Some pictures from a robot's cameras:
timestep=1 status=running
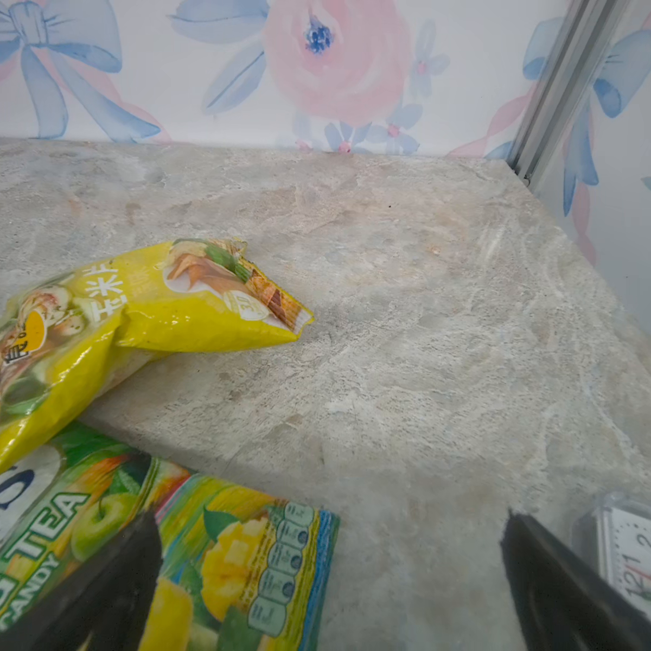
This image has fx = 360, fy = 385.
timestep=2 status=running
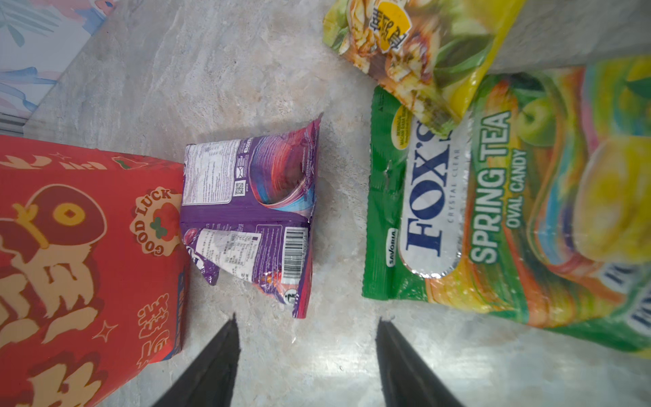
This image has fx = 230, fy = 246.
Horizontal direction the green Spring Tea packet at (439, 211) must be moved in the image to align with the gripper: left.
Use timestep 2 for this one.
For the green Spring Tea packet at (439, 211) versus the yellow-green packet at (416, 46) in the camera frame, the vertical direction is down.
